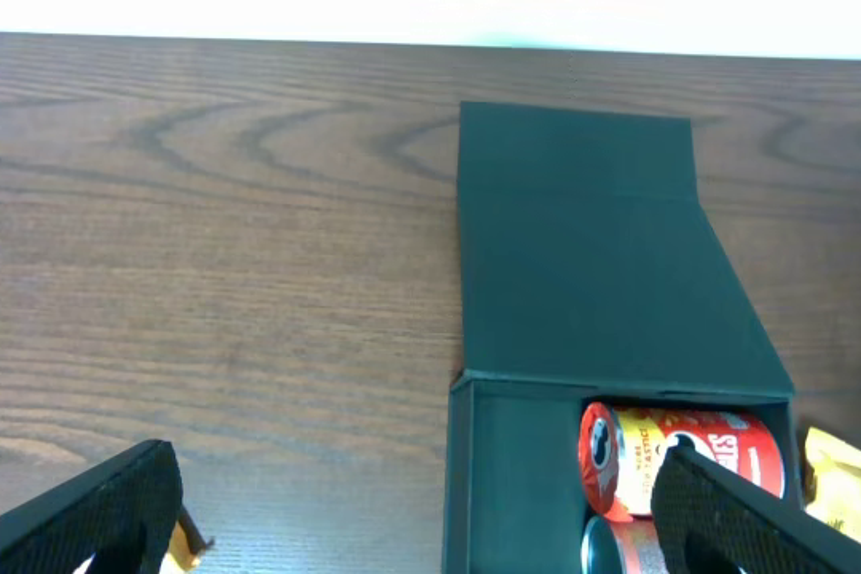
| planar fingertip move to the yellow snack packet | 296mm right and 199mm down |
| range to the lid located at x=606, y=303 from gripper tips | 279mm |
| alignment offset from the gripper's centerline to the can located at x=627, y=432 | 130mm right and 144mm down |
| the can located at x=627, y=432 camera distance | 312mm |
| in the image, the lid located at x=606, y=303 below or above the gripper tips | above |
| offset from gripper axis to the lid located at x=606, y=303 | 128mm right and 88mm down |
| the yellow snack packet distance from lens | 346mm |
